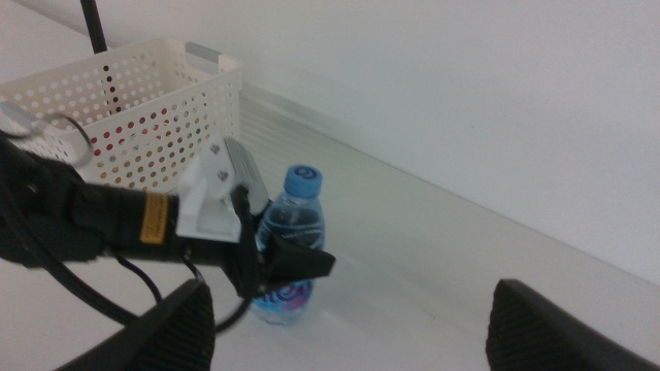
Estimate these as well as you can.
Query: What gripper opening do I need for the blue cap?
A. 2.9 centimetres B. 4.7 centimetres
Result: A
Query: need distance the blue cap at (303,180) to the bottle at (292,220)
A. 15.6 centimetres B. 5.9 centimetres C. 3.7 centimetres D. 9.6 centimetres
Result: C
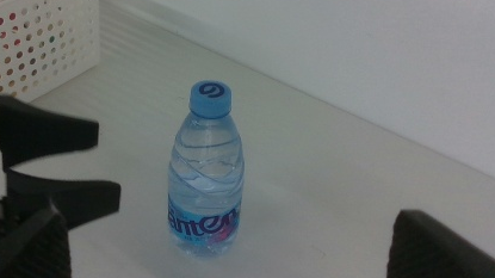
Query: What gripper opening do I need for the bottle at (205,173)?
A. 6.0 centimetres B. 8.4 centimetres
Result: A
Query: need distance the bottle at (205,173) to the blue cap at (210,91)
A. 1.9 centimetres B. 6.7 centimetres C. 3.6 centimetres
Result: B
